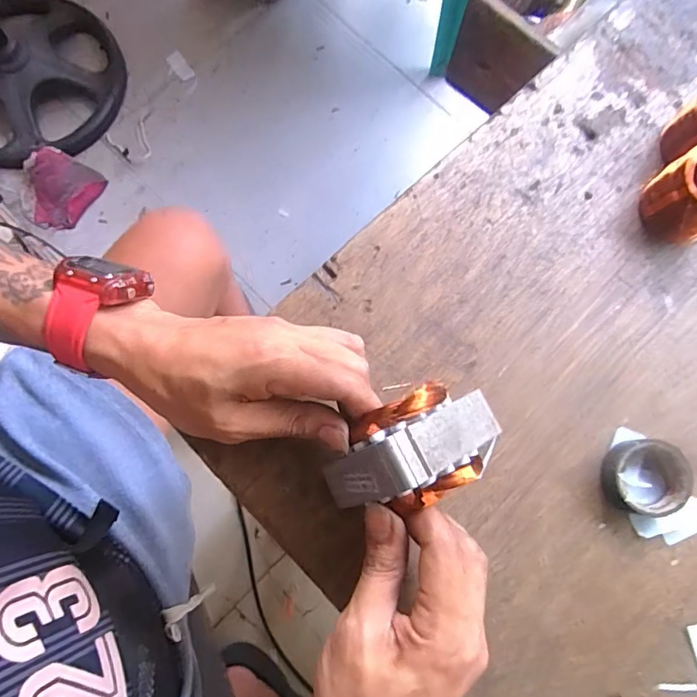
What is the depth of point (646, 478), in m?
0.304
